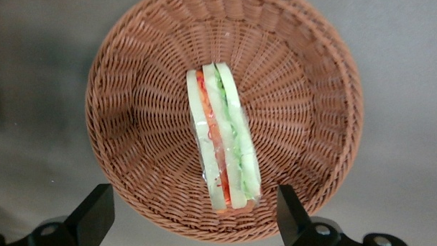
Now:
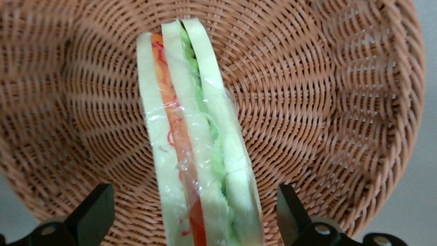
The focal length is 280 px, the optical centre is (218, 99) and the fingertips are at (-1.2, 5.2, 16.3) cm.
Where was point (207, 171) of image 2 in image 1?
[231, 153]
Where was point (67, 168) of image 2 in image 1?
[131, 156]
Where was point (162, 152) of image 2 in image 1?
[205, 142]
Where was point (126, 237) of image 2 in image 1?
[169, 204]
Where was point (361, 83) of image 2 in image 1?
[327, 106]
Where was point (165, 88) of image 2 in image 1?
[206, 106]
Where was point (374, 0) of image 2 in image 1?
[331, 58]
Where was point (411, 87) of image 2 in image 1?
[354, 110]
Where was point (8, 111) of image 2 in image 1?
[103, 116]
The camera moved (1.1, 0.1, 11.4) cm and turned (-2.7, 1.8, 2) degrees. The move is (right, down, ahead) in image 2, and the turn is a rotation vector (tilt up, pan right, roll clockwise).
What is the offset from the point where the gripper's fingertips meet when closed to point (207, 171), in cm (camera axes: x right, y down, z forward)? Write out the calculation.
Same point in image 1: (231, 153)
Lens distortion: small
With the camera's turn undone = (231, 153) rotated by (2.7, -1.8, -2) degrees = (224, 139)
Parallax in y = 139 - 171 = -32 px
Pixels from centre = 139 - 99 = 40 px
Depth = (focal length · move down - pixels from centre · move ahead) / parallax = (280 · 0.1 - 40 · 11.4) / (-32) = (28 - 456) / (-32) = -428 / (-32) = 13.4 cm
Right of the camera = (x - centre x) · depth / focal length = (207 - 218) · 13.4 / 280 = -0.5 cm
Down from the camera = (y - centre y) · depth / focal length = (171 - 99) · 13.4 / 280 = 3.4 cm
From the fingertips = (right, down, depth) - fingertips = (-0.5, 3.4, 13.4) - (-1.2, 5.2, 16.3) = (0.7, -1.8, -2.9) cm
Would the fingertips close on that exact spot? no
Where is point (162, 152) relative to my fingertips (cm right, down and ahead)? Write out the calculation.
Same point in image 1: (205, 142)
Lens distortion: small
With the camera's turn undone = (205, 142) rotated by (2.7, -1.8, -2) degrees = (198, 129)
Parallax in x = 198 - 162 = 36 px
Pixels from centre = 198 - 218 = -20 px
Depth = (focal length · move right - pixels from centre · move ahead) / parallax = (280 · 1.1 - (-20) · 11.4) / 36 = (308 - (-228)) / 36 = 536 / 36 = 14.9 cm
Right of the camera = (x - centre x) · depth / focal length = (162 - 218) · 14.9 / 280 = -3.0 cm
Down from the camera = (y - centre y) · depth / focal length = (152 - 99) · 14.9 / 280 = 2.8 cm
From the fingertips = (right, down, depth) - fingertips = (-3.0, 2.8, 14.9) - (-1.2, 5.2, 16.3) = (-1.8, -2.4, -1.4) cm
Would the fingertips close on that exact spot? no
